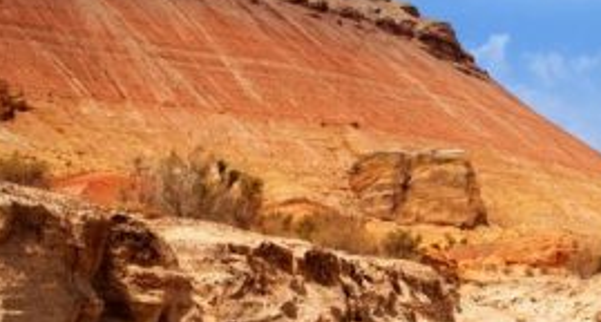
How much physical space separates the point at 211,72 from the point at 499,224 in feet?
60.6

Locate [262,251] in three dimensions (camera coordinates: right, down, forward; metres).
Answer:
(-0.38, 0.93, 11.88)

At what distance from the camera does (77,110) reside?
48.9 metres

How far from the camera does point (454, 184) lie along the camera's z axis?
4450 centimetres

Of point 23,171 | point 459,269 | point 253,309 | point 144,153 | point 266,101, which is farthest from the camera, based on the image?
point 266,101

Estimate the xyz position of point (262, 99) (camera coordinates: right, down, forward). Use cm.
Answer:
(-184, -304, 5767)

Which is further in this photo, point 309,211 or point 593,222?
point 593,222

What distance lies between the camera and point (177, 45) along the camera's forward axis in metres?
59.9

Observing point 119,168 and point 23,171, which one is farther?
point 119,168

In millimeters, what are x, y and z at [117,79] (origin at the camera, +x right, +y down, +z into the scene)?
(-8244, -3693, 53764)

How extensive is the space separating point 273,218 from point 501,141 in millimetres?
40032

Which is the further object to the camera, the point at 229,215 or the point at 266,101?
the point at 266,101

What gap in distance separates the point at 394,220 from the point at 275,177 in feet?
17.9

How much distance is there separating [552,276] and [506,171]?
79.3 ft

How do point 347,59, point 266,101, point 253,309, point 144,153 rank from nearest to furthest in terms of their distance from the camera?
1. point 253,309
2. point 144,153
3. point 266,101
4. point 347,59

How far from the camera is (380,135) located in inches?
2309

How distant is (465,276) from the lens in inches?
1331

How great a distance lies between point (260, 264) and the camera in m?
11.5

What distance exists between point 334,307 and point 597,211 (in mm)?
41982

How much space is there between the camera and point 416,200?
45.0m

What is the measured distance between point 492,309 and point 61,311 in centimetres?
1891

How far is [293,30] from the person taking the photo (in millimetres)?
69846

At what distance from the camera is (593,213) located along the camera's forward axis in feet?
171
